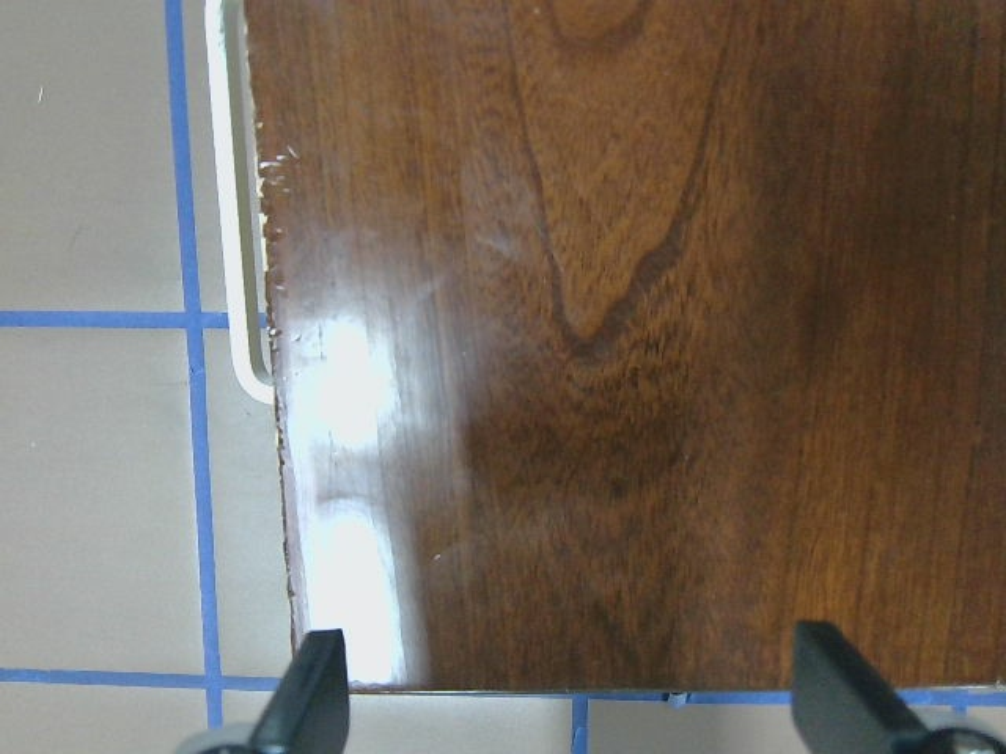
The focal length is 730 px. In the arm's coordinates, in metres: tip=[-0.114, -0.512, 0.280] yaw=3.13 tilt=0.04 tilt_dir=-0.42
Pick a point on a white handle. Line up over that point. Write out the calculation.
White handle: at (239, 299)
Spot straight below the gripper: (555, 533)
Error right in the picture ≈ -0.121 m
Error up in the picture ≈ 0.079 m
Picture right, in the arm's axes = (cos(yaw), sin(yaw)) = (cos(3.13), sin(3.13)) = (-1.000, 0.012)
Picture up, in the arm's axes = (-sin(yaw), cos(yaw)) = (-0.012, -1.000)
Move = error right · picture right + error up · picture up = -0.121 · (-1.000, 0.012) + 0.079 · (-0.012, -1.000) = (0.120, -0.080) m
New position = tip + move = (-0.114, -0.512) + (0.120, -0.080) = (0.006, -0.592) m
Distance to move = √(0.120² + (-0.080)²) = 0.144 m
Lined up before the move (within 0.02 m)? 0.144 ≥ 0.02, so no
